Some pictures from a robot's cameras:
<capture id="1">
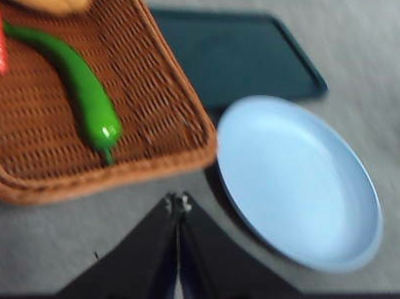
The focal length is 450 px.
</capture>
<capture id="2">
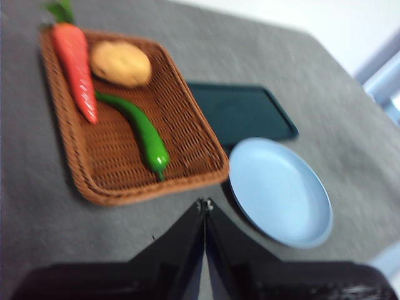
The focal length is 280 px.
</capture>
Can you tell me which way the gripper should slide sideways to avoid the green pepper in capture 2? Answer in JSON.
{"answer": "right"}
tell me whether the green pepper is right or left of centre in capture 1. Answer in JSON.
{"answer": "left"}
